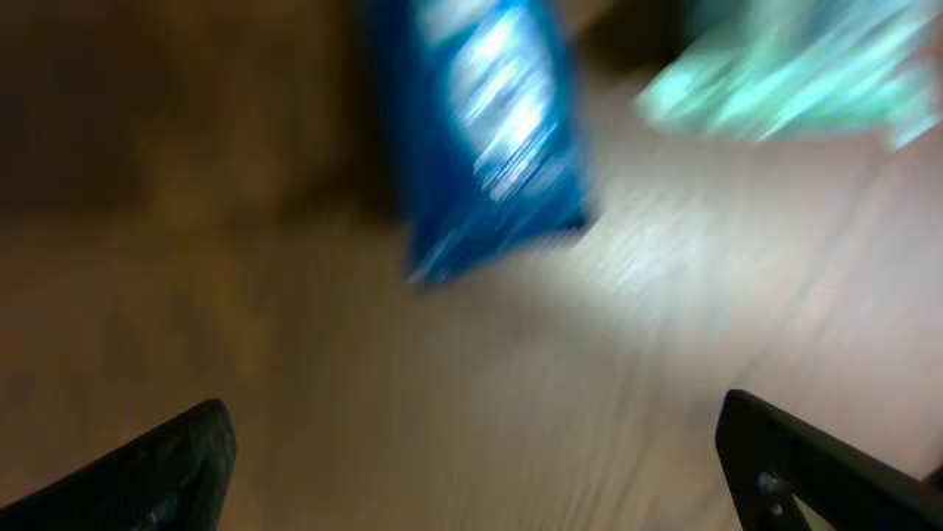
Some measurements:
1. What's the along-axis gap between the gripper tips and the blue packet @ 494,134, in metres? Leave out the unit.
0.054
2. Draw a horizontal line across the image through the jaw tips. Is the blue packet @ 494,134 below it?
no
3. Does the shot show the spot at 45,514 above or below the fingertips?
below
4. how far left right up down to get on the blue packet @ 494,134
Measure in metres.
0.007 to the right, 0.050 up
